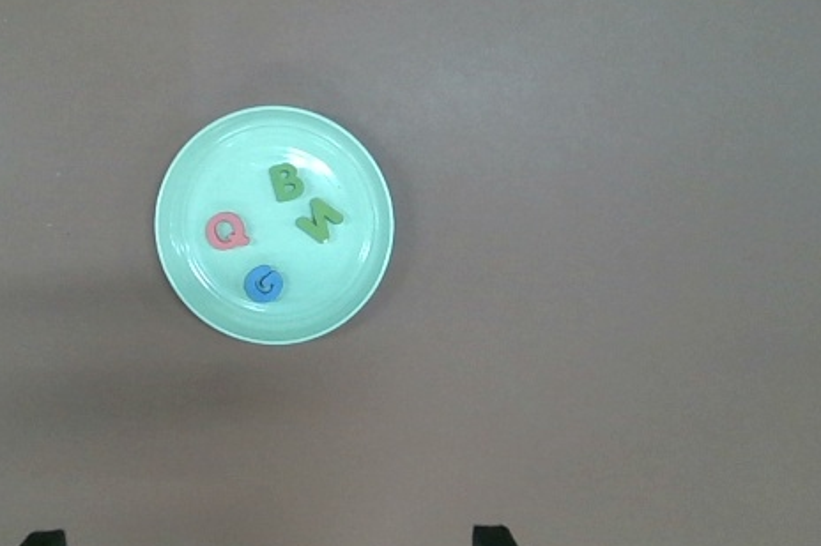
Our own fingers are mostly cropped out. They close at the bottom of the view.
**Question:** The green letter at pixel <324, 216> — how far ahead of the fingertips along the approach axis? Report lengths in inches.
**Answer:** 16.9

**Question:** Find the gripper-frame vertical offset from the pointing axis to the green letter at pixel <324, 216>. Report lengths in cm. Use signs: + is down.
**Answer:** -7.4

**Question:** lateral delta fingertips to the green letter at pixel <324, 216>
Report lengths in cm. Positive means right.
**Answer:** +2.3

